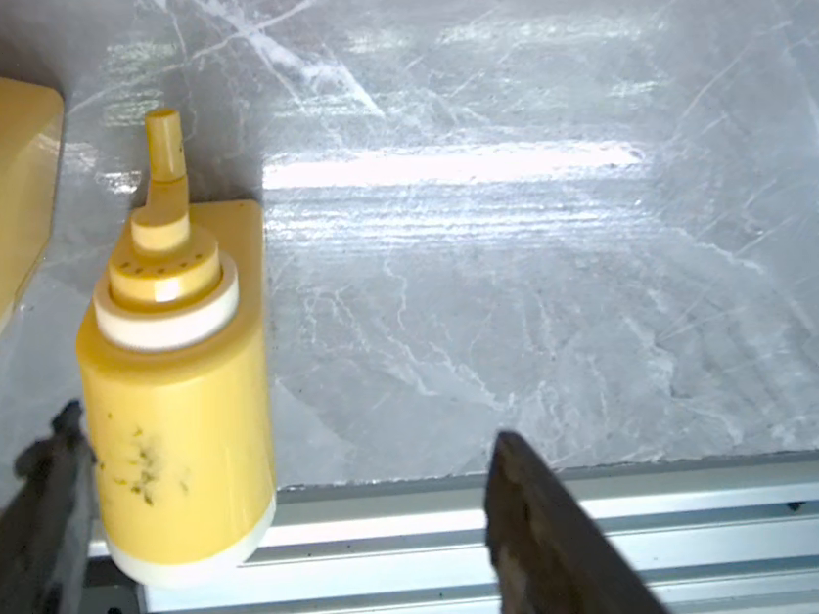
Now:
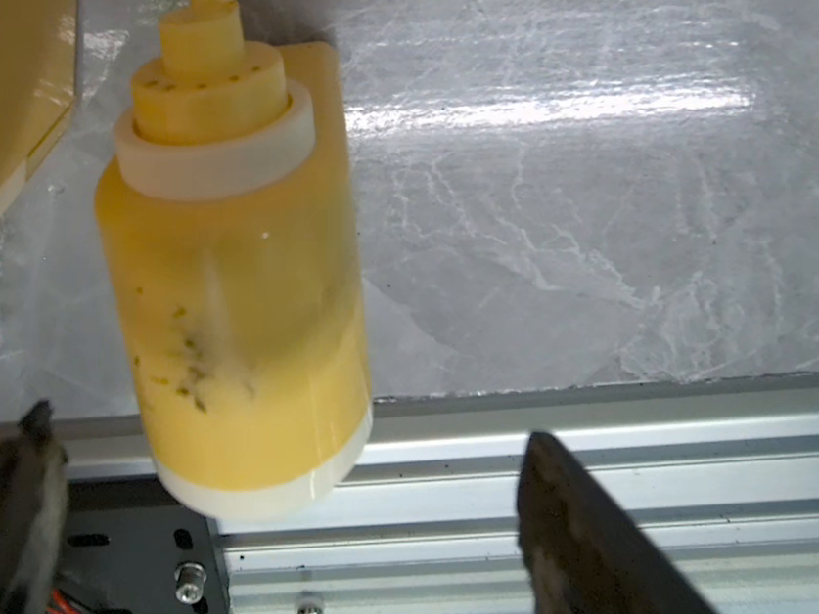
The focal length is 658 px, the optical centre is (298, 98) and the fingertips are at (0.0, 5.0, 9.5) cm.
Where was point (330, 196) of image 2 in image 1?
[247, 346]
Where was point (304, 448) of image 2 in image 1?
[224, 532]
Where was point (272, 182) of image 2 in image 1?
[210, 335]
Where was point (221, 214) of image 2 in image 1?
[172, 360]
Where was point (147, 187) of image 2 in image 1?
[118, 339]
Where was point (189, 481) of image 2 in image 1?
[134, 558]
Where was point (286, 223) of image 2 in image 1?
[216, 369]
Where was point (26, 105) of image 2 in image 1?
[20, 254]
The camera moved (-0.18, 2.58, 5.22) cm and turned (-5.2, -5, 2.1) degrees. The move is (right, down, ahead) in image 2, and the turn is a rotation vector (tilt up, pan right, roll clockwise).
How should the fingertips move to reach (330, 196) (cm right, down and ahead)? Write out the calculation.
Same point in image 1: (247, 346)
Lens distortion: small, but non-square pixels can throw off triangulation
Depth by eye ≈ 10.9 cm
Right of the camera = (x - centre x) * depth / focal length = (330 - 298) * 10.9 / 658 = 0.5 cm
Down from the camera = (y - centre y) * depth / focal length = (196 - 98) * 10.9 / 658 = 1.6 cm
Offset = (right, down, depth) - fingertips = (0.5, 1.6, 10.9) - (0.0, 5.0, 9.5) = (0.5, -3.4, 1.4) cm
Between the fingers? no
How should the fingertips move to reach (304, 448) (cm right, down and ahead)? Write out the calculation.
Same point in image 1: (224, 532)
Lens distortion: small
Without the rotation = (224, 532) rotated by (5.2, 5, -2.1) degrees = (298, 450)
Parallax in x = 298 - 304 = -6 px, too small to triangulate
Depth by eye ≈ 11.5 cm
Right of the camera ≈ 0.1 cm
Down from the camera ≈ 5.7 cm
Offset = (right, down, depth) - fingertips = (0.1, 5.7, 11.5) - (0.0, 5.0, 9.5) = (0.1, 0.7, 2.0) cm
Between the fingers? maybe
